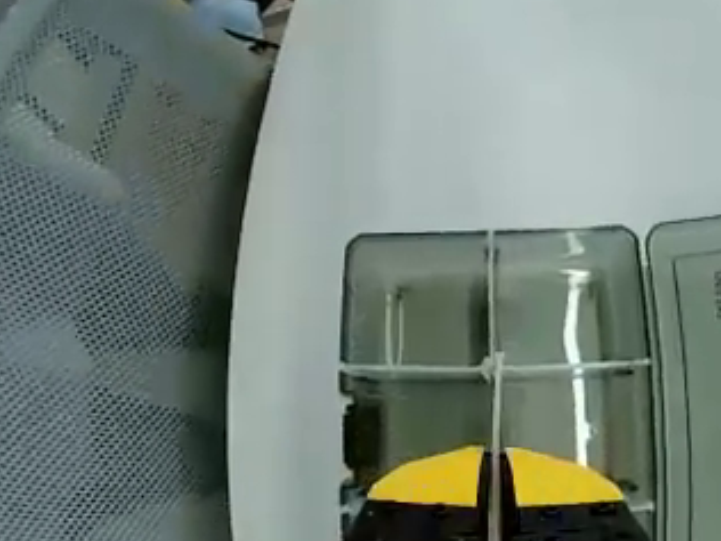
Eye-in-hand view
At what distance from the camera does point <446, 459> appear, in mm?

104 millimeters

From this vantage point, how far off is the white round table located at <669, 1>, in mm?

238 millimeters

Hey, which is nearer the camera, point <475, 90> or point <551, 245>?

Point <551, 245>

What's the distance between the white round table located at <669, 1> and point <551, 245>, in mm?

220 millimeters

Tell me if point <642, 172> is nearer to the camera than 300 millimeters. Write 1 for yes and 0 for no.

1

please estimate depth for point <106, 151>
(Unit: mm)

236 millimeters

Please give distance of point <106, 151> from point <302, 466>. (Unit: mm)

193 millimeters

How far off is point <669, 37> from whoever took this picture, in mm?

230 millimeters

